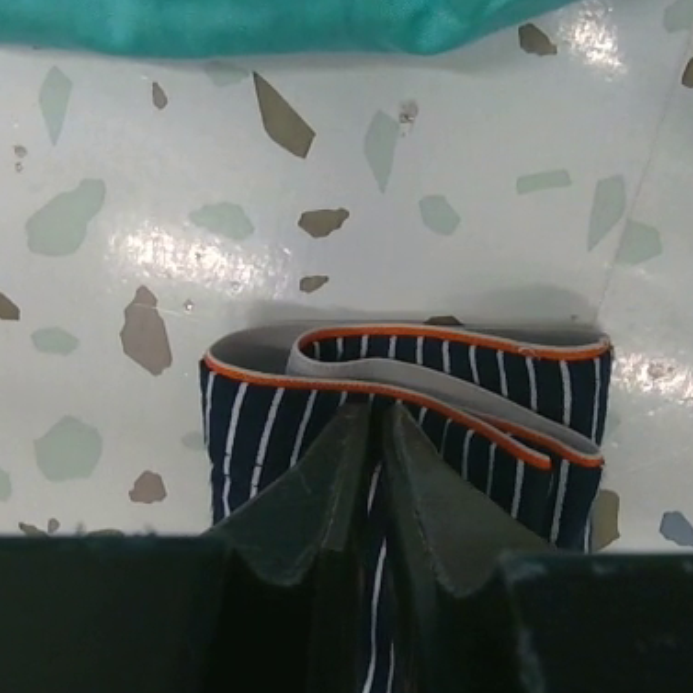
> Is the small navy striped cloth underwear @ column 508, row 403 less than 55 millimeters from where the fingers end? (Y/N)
Y
